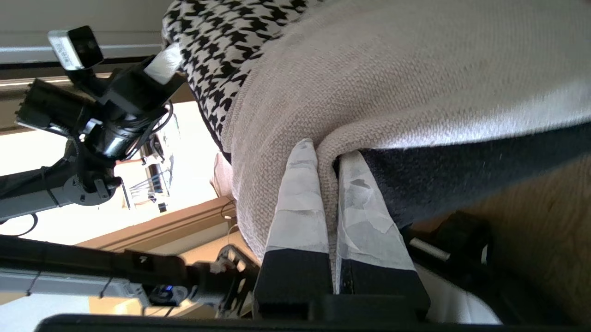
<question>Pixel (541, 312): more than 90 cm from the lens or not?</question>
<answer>No</answer>
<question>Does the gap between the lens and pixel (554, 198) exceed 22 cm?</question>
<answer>Yes</answer>
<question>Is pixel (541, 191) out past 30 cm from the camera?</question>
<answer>Yes</answer>
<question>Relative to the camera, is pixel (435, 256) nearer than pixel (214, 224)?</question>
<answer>Yes</answer>
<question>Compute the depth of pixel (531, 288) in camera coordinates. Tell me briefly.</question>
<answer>Around 57.6 cm.</answer>
